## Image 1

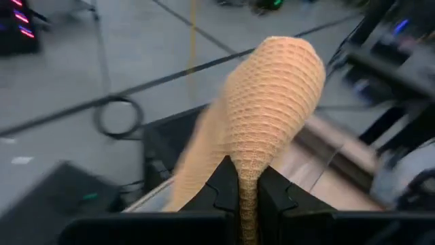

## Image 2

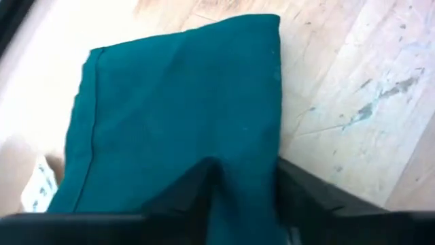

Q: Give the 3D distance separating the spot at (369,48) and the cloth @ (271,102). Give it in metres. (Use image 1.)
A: 0.96 m
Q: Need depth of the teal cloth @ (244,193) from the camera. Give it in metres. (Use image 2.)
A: 0.10 m
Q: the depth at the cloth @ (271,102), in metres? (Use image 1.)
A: 0.09 m
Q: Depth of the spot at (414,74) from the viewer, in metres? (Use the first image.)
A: 0.75 m
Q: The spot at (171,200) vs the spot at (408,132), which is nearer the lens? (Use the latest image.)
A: The spot at (171,200)
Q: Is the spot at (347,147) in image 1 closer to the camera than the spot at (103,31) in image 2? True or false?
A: False
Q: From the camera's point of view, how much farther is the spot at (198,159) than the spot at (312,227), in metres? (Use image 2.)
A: 0.04 m
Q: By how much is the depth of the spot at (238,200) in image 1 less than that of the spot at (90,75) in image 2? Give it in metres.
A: 0.07 m
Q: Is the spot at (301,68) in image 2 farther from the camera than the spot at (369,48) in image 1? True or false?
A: False
